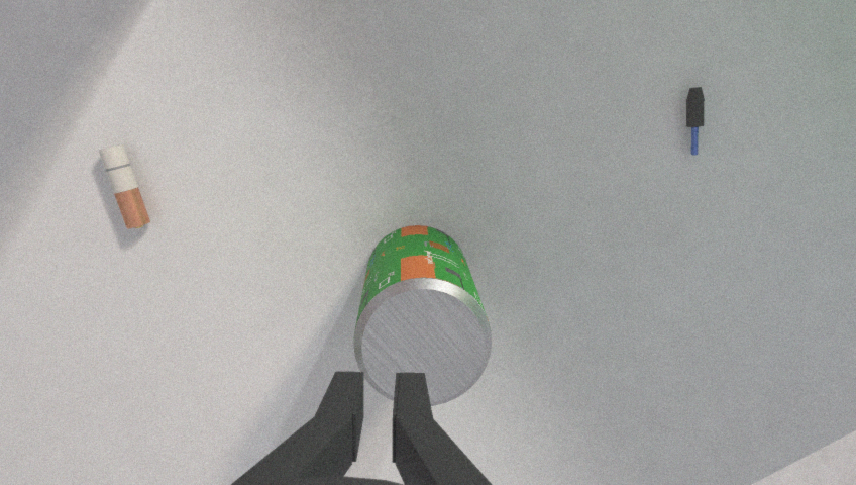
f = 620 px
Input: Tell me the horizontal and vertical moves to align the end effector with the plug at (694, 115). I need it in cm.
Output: Centering the claw on the plug at (694, 115) means moving it 18.0 cm right and 6.0 cm up.
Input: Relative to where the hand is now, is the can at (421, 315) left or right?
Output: To line up with the can at (421, 315), the gripper must shift right.
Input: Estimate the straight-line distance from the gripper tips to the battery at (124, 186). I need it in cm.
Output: From the end effector fingertips to the battery at (124, 186) it is 27.4 cm.
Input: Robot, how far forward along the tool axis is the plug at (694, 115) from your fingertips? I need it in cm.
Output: Looking down the gripper's axis, the fingertips are behind the plug at (694, 115) by 23.2 cm.
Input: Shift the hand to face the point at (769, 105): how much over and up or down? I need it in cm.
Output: The alignment correction needed for the point at (769, 105) in the end effector's frame is 23.2 cm right and 6.6 cm up.
